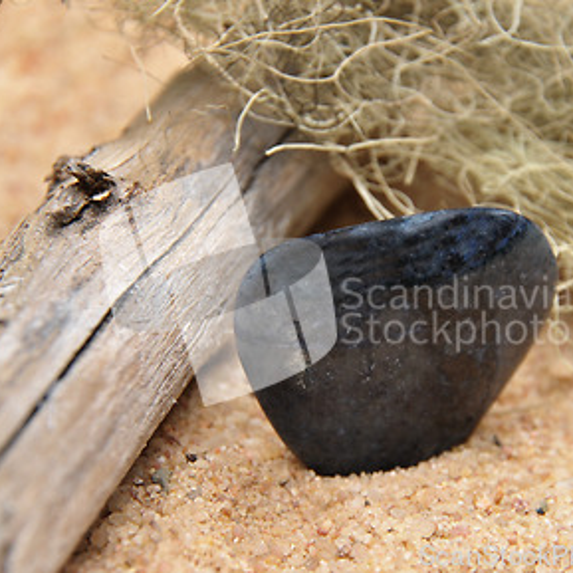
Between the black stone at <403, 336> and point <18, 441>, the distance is 3.0 cm.
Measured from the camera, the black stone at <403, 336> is 9.6 cm away.
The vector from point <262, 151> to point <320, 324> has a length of 2.4 cm.
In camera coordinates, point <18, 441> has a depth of 8.0 cm.
